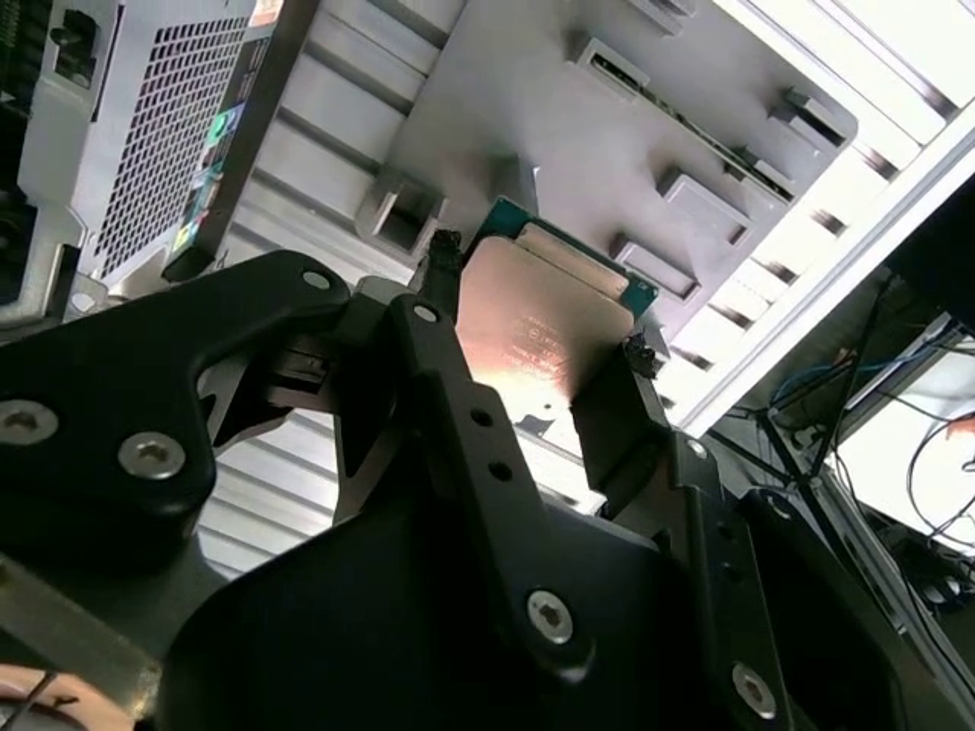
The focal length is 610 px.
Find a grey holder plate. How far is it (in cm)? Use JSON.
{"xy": [506, 95], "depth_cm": 32.7}
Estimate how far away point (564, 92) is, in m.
0.325
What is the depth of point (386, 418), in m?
0.100
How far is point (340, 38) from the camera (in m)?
0.319
